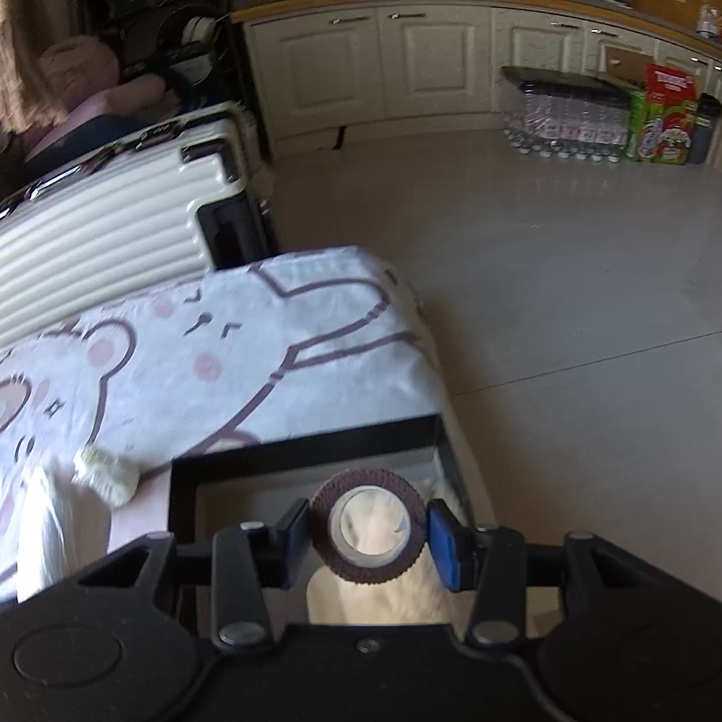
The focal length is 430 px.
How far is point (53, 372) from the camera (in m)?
0.462
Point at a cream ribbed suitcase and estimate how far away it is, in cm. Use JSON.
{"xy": [162, 205], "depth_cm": 43.6}
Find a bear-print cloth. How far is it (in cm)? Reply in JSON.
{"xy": [294, 344], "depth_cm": 43.9}
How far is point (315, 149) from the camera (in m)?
1.177
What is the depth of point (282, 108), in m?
1.042
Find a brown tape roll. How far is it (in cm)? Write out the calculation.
Location: (355, 566)
Edge pixels: (368, 469), (368, 583)
Span in the image = 583 - 469 = 114 px
Real span ≈ 3.5 cm
Depth = focal length * real span / span in the image = 430 * 3.5 / 114 = 13.2 cm
